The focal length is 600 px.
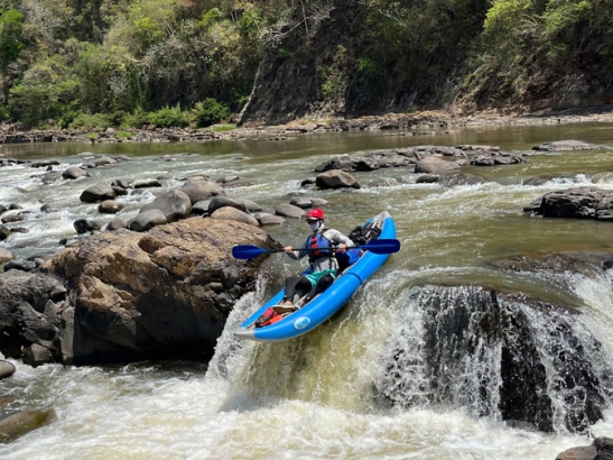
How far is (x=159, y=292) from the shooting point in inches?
302

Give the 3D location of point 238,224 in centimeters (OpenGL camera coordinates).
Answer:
(-97, 7, -847)

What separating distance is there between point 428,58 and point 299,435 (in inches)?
1242

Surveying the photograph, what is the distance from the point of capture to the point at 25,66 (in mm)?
59993

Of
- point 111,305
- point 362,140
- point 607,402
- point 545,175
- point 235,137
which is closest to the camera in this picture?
point 607,402

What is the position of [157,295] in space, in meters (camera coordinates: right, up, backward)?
(-1.94, -0.85, -7.68)

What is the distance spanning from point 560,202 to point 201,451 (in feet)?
23.5

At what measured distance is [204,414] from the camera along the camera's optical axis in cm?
613

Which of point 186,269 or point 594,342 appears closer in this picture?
point 594,342

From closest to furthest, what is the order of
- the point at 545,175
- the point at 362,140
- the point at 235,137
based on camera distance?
the point at 545,175
the point at 362,140
the point at 235,137

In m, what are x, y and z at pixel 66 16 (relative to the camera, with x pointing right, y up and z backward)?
(-25.49, 22.73, -62.20)

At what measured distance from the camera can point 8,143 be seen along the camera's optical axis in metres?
44.4

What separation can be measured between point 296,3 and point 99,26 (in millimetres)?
29849

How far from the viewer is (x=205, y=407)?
20.6 ft

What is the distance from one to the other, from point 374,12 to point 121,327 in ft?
105

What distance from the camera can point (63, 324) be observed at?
7754mm

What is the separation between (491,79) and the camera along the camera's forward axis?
30521mm

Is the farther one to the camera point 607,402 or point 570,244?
point 570,244

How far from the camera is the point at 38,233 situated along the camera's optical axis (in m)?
11.9

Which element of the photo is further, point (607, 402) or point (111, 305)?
point (111, 305)

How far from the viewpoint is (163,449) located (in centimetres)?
541

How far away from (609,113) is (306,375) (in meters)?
23.3

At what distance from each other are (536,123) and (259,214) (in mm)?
17803
